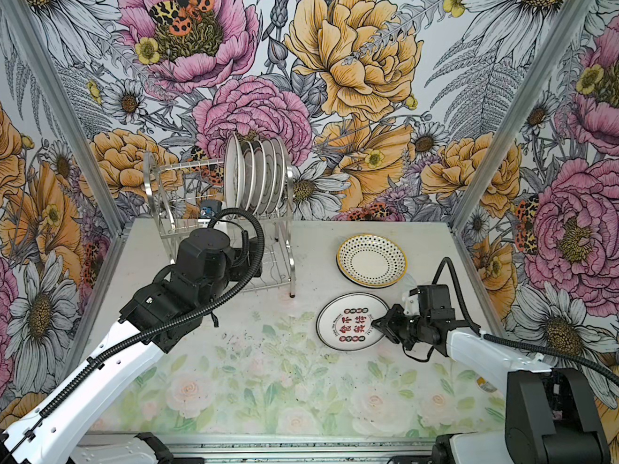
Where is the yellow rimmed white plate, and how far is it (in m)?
(366, 260), 1.112 m
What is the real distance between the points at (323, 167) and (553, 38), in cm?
60.7
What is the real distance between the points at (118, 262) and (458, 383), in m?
1.05
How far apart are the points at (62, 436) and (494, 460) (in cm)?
60.3
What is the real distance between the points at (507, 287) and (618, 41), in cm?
60.4
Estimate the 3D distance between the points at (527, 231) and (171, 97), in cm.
100.3
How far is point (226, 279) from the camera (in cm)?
57.5
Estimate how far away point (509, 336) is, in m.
1.02
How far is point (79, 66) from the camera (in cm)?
87.6
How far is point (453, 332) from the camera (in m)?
0.64
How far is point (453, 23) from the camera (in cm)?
81.2
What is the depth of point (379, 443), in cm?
82.4
